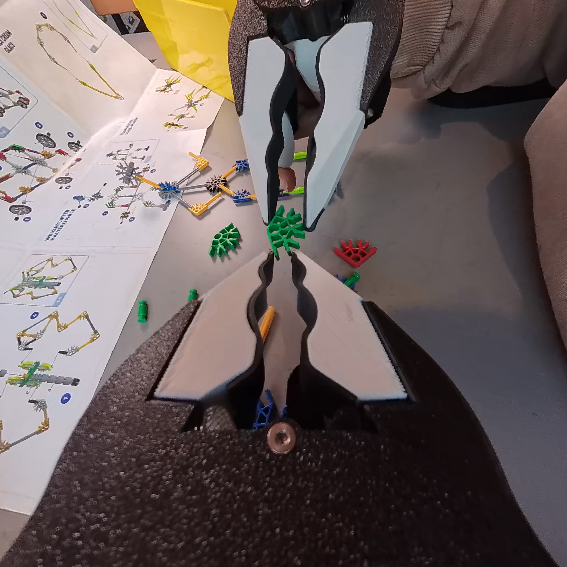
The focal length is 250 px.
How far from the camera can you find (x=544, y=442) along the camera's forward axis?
5.12 inches

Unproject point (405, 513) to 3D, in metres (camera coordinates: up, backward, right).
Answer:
(-0.039, -0.043, 0.021)

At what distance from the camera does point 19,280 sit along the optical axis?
0.782 feet

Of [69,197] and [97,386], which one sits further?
[69,197]

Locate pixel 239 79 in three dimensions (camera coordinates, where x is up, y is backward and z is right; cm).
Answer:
(12.1, -14.5, -2.6)

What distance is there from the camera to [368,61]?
122 millimetres

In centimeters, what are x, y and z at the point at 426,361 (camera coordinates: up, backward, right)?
(-2.3, -7.3, 4.2)

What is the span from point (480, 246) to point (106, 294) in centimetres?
30.8

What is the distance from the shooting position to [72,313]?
214 millimetres

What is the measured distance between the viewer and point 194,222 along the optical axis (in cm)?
24.7

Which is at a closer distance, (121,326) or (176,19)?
(121,326)

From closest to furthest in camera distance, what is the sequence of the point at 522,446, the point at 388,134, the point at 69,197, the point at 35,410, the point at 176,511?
the point at 176,511, the point at 522,446, the point at 35,410, the point at 388,134, the point at 69,197

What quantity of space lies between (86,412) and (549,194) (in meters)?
0.260

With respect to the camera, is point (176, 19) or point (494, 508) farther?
point (176, 19)

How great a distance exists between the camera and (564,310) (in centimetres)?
14.0

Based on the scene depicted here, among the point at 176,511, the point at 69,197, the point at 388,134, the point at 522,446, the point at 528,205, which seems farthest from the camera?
the point at 69,197

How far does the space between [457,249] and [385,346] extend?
0.160 m

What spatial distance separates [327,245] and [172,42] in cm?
40.8

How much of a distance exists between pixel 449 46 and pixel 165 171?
0.297 meters

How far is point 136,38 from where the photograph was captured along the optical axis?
0.545 meters

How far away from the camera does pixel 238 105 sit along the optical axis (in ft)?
0.483

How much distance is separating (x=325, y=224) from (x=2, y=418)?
28.0 cm

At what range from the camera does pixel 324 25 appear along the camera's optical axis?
0.136 meters
